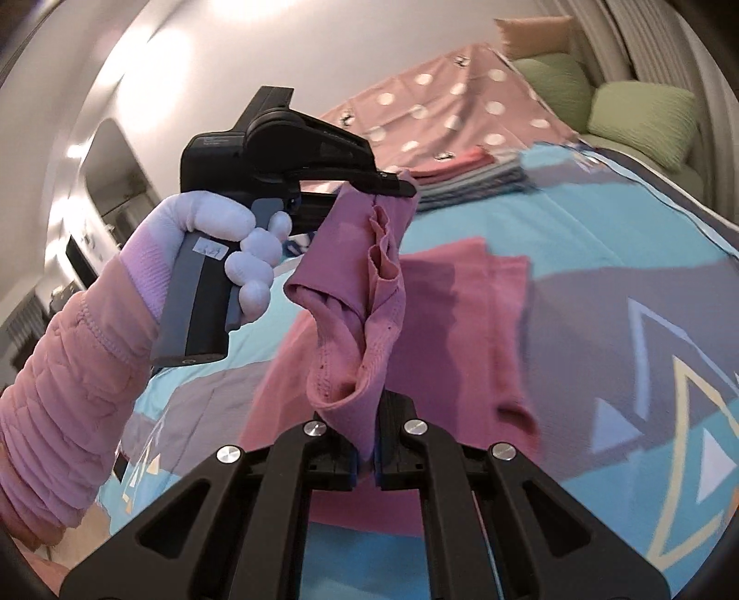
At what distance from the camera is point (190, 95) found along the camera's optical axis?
1178 millimetres

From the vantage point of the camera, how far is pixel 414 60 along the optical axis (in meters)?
0.961

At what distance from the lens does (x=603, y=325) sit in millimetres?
152

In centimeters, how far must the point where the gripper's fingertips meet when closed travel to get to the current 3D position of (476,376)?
7.5

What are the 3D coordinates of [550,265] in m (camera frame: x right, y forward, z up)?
(0.173, 0.226, 0.033)

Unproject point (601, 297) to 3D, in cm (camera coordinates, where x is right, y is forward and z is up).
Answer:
(18.7, 17.0, 0.3)

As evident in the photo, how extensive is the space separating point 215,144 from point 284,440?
15.6 cm

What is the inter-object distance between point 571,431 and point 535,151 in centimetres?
74.0

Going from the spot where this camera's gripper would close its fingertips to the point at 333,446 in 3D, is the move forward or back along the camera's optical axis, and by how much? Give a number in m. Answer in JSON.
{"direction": "back", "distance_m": 0.053}

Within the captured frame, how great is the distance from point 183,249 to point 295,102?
146.5 cm

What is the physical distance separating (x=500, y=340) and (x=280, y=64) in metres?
1.635

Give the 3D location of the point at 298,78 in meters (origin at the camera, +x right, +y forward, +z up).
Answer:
(-0.345, 1.096, 1.134)

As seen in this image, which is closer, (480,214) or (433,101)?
(480,214)

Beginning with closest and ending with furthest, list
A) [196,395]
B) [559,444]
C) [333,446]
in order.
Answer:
[333,446], [559,444], [196,395]

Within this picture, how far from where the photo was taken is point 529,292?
0.697 feet

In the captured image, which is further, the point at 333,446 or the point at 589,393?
the point at 589,393

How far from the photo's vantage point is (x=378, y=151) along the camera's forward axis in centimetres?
104.7

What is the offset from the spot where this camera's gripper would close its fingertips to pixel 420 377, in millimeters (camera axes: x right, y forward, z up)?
(35, 52, -14)

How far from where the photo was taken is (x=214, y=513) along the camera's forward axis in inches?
1.61

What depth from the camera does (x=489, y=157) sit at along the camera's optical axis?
39.5 centimetres

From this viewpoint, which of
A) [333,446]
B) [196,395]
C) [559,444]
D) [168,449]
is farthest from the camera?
[196,395]

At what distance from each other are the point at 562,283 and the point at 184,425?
1.510 feet

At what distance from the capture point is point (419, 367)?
18.9 cm

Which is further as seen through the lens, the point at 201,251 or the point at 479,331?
the point at 479,331

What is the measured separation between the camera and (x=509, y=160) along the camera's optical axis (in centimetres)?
37.3

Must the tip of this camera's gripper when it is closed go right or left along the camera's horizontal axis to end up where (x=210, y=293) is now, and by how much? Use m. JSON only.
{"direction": "left", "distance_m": 0.080}

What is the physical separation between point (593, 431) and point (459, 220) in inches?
12.86
